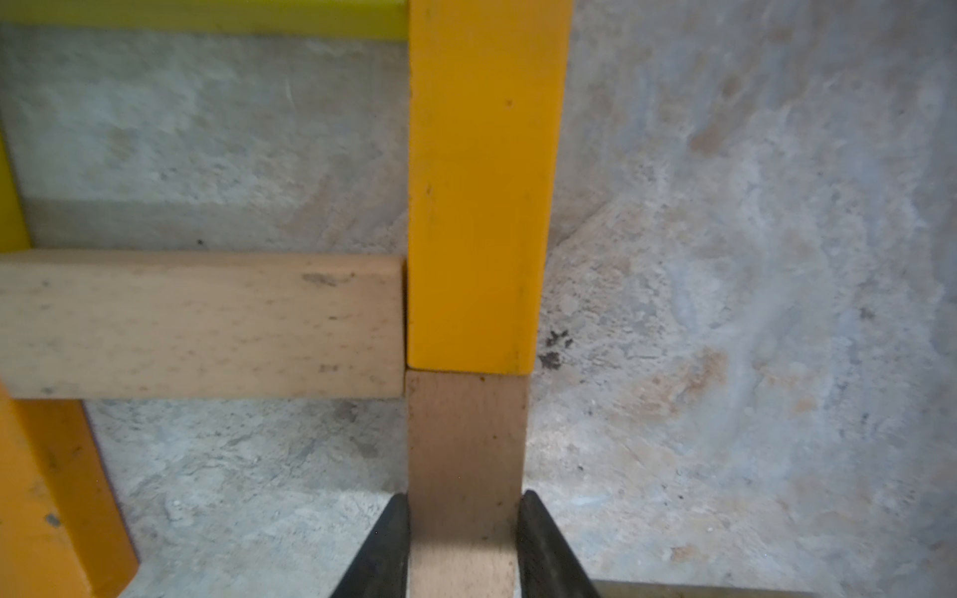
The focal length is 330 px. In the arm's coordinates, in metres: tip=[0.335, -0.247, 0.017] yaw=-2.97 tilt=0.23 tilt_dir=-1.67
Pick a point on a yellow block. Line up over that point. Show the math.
Yellow block: pixel (490, 239)
Where the gripper would land: (464, 502)
Offset right in the picture ≈ 0.005 m
Offset up in the picture ≈ 0.069 m
Picture right, in the arm's axes = (cos(yaw), sin(yaw)) = (cos(-2.97), sin(-2.97)) = (-0.985, -0.171)
Picture up, in the arm's axes = (-sin(yaw), cos(yaw)) = (0.171, -0.985)
Move = offset right · picture right + offset up · picture up = 0.005 · (-0.985, -0.171) + 0.069 · (0.171, -0.985) = (0.007, -0.069) m
Target = tip + move = (0.335, -0.247) + (0.007, -0.069) = (0.342, -0.316) m
Distance to move = √(0.007² + (-0.069)²) = 0.069 m
Lined up already (within 0.02 m)? 0.069 ≥ 0.02, so no
